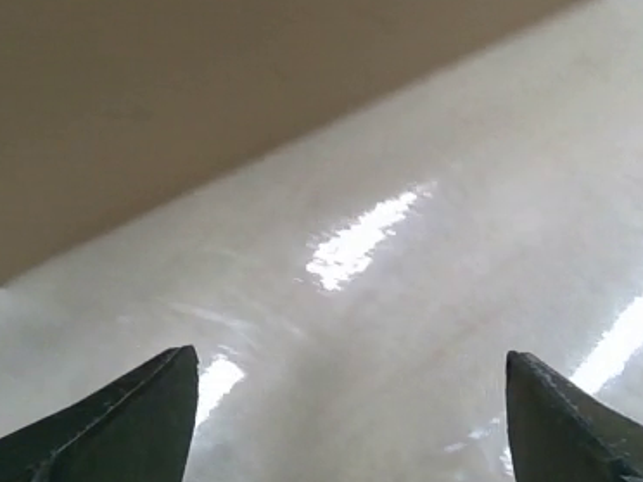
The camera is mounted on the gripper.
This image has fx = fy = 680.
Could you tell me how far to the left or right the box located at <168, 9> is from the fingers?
Left: 38mm
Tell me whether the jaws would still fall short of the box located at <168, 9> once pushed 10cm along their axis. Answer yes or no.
No
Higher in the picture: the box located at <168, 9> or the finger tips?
The box located at <168, 9>
